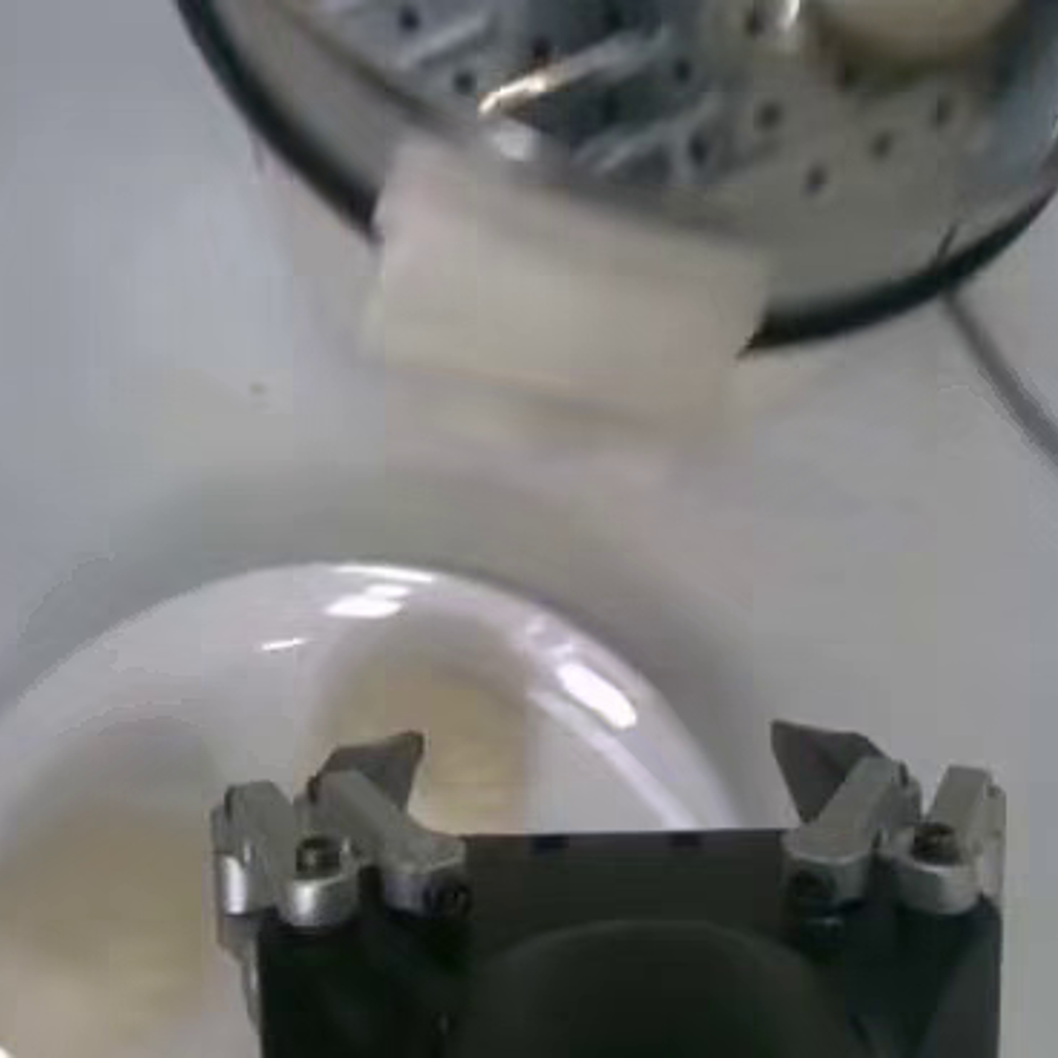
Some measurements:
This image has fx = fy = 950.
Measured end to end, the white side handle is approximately 7.9 cm.
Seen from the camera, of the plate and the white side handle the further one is the plate.
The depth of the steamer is 27.2 cm.
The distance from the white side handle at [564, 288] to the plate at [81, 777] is 25.9 cm.
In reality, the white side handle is 4.1 cm wide.
